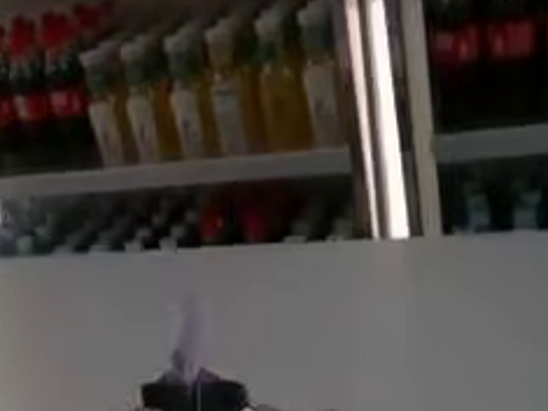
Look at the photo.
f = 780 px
<question>How far would I have to move to get from point (x=388, y=129) to point (x=108, y=155) in a straight line?
[A] 6 cm
[B] 49 cm
[C] 12 cm
[D] 24 cm</question>
<answer>[B] 49 cm</answer>
<question>Which one is more distant from the lens: point (x=532, y=173) or point (x=199, y=272)?
[A] point (x=199, y=272)
[B] point (x=532, y=173)</question>
<answer>[B] point (x=532, y=173)</answer>
<question>camera to point (x=108, y=155) distance pls
[A] 211 cm
[B] 127 cm</question>
<answer>[B] 127 cm</answer>
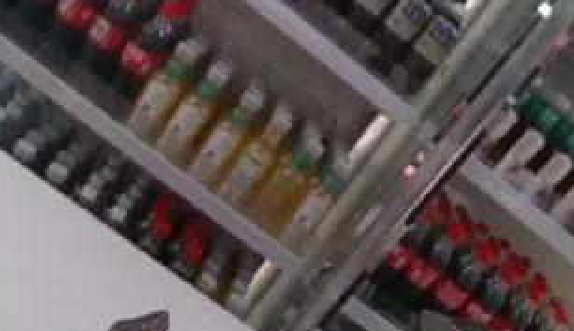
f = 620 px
<question>How far would I have to move to get from point (x=305, y=148) to point (x=258, y=86) in a straight line?
[A] 20 cm
[B] 12 cm</question>
<answer>[A] 20 cm</answer>
<question>camera to point (x=305, y=148) distance pls
[A] 47 cm
[B] 74 cm
[C] 30 cm
[D] 117 cm</question>
<answer>[D] 117 cm</answer>
